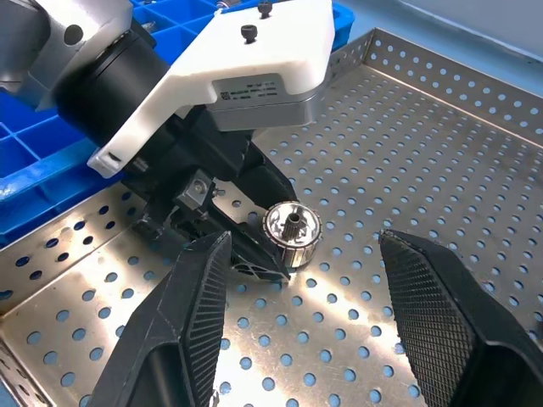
What's the as-the-crow-flies distance from point (229, 362) to point (56, 27) in centimetres? 16.7 cm
What's the as-the-crow-flies distance from point (175, 209) to point (61, 13) in centimetres? 9.3 cm
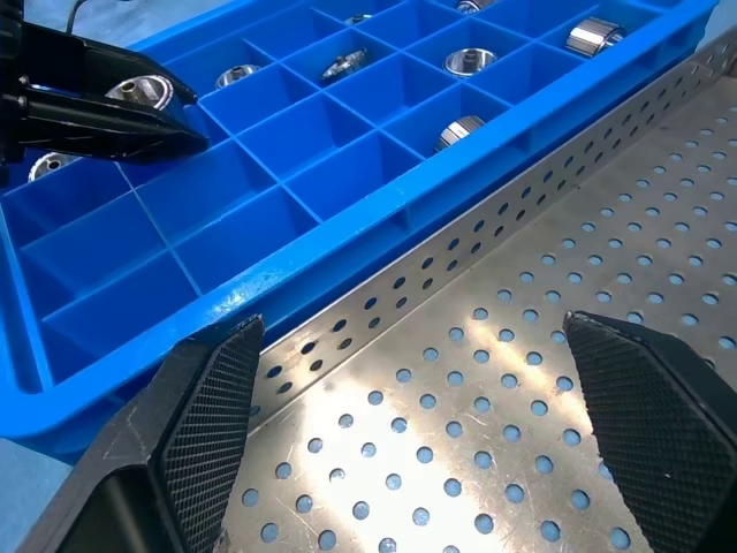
What's the as-the-crow-flies distance from point (280, 70) to point (78, 112) in centimetres? 13.8 cm
What's the as-the-crow-flies distance from point (523, 258) to point (71, 385) in centimetres? 19.8 cm
